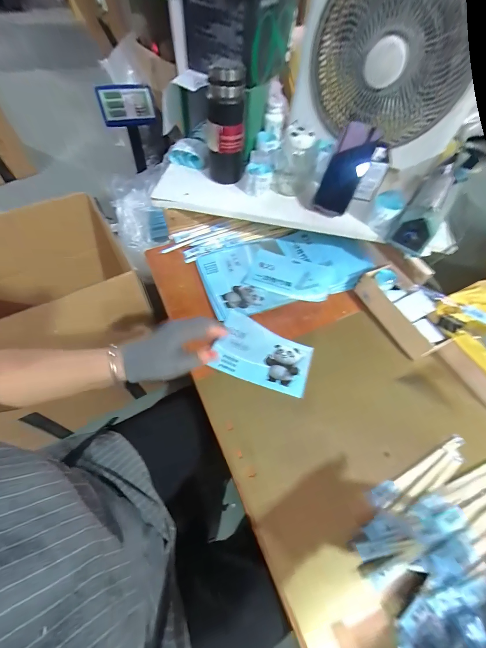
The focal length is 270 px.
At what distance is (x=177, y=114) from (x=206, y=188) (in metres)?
0.213

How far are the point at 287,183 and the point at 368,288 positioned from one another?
326 millimetres

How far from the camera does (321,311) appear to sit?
1.960ft

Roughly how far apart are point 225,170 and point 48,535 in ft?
2.572

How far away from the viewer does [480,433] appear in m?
0.503

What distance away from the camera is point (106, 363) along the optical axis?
14.27 inches

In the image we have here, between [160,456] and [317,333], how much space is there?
41.5 cm

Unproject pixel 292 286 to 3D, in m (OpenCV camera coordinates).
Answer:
(0.120, -0.089, 0.652)

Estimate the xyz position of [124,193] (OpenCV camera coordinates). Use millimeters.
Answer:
(-520, -574, 1192)

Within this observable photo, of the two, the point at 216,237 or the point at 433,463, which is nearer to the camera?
the point at 433,463

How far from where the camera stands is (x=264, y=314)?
23.73 inches

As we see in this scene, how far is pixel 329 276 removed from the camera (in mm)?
657

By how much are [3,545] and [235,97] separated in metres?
0.722

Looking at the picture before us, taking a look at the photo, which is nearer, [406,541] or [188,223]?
[406,541]

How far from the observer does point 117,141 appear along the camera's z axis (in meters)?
1.757

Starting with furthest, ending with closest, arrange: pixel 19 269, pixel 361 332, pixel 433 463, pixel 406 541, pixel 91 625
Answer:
pixel 19 269, pixel 361 332, pixel 433 463, pixel 406 541, pixel 91 625

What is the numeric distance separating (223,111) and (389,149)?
390mm

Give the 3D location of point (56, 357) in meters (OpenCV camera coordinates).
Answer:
(-0.235, 0.043, 0.342)

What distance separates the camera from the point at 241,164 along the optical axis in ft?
2.352

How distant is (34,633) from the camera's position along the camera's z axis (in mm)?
173

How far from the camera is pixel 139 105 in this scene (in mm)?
1226

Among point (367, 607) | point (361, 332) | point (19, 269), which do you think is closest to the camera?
point (367, 607)

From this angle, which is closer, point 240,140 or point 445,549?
point 445,549
